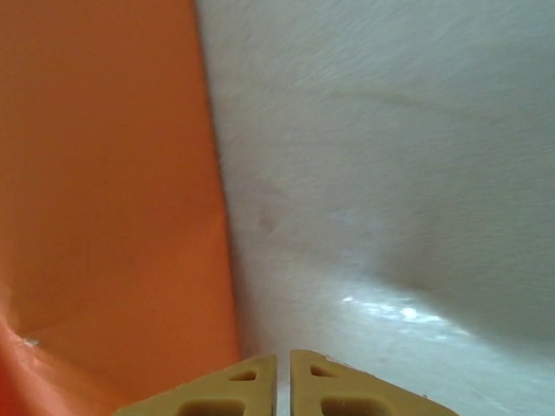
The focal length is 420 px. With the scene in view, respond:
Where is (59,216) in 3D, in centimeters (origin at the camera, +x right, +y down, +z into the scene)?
(-4.5, 0.2, 8.7)

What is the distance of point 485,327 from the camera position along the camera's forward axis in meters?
0.10

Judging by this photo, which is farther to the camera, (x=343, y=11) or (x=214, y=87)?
(x=214, y=87)

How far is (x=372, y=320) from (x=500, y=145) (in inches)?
2.20

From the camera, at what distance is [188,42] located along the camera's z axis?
0.390 ft

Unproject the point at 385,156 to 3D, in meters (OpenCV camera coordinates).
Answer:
(0.026, -0.013, 0.102)

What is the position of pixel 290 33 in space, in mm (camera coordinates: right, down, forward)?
(3, -45, 108)

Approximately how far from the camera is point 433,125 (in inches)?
3.70

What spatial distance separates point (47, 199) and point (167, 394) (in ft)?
0.15

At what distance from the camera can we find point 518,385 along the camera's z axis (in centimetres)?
9.7

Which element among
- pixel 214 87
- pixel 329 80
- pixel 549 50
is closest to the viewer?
pixel 549 50

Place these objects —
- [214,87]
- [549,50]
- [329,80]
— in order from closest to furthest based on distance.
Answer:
1. [549,50]
2. [329,80]
3. [214,87]

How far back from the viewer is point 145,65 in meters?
0.11

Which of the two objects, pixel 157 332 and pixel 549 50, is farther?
pixel 157 332

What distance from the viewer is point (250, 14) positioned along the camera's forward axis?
4.44 inches

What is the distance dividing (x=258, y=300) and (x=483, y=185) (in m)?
0.08

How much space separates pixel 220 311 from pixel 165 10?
0.09m

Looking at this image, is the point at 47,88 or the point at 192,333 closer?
the point at 47,88

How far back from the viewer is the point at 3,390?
85mm

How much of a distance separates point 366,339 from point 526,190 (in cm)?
5.8

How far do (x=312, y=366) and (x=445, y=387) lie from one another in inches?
1.86

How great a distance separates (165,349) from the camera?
0.11 metres

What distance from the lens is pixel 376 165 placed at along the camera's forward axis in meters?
0.10
